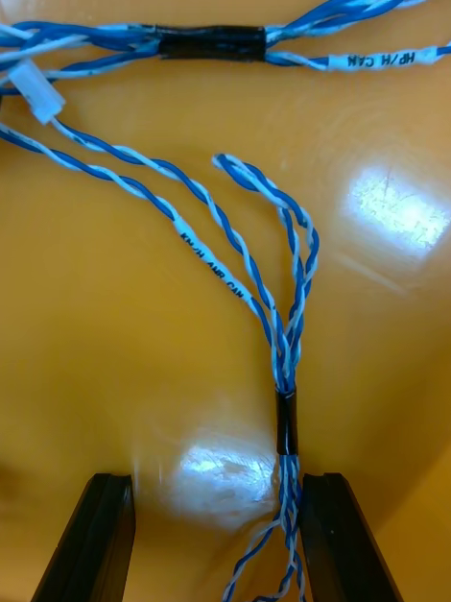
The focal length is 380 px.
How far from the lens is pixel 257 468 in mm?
104

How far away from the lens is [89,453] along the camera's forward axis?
9.6 cm

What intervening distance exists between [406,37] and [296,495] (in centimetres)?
10.9

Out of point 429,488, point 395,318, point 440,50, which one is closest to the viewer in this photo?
point 440,50

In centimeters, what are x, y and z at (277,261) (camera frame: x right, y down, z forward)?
(1.1, -0.9, 8.3)

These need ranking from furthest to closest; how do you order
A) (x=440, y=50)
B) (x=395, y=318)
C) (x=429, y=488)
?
(x=429, y=488) > (x=395, y=318) > (x=440, y=50)

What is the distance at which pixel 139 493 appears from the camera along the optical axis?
10.2 centimetres

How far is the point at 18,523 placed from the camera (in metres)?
0.101

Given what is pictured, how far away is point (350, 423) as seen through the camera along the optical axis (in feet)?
0.334

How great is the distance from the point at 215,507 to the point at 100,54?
0.112 m

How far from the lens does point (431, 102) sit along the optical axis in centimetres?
7.5

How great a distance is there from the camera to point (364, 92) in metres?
0.073

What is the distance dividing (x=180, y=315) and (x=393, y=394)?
6.0cm

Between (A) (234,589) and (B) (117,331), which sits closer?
(B) (117,331)

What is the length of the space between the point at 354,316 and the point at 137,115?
64mm

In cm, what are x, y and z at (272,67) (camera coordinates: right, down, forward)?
(0.9, -4.3, 6.9)

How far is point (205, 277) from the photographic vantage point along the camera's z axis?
82 mm

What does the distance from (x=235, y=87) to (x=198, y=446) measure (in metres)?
0.083

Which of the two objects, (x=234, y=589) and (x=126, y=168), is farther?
(x=234, y=589)

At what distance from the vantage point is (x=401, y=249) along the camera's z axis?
0.085m

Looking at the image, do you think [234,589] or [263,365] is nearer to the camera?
[263,365]

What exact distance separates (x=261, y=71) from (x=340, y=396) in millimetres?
76

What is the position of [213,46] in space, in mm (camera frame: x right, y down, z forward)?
(-2, -43, 63)
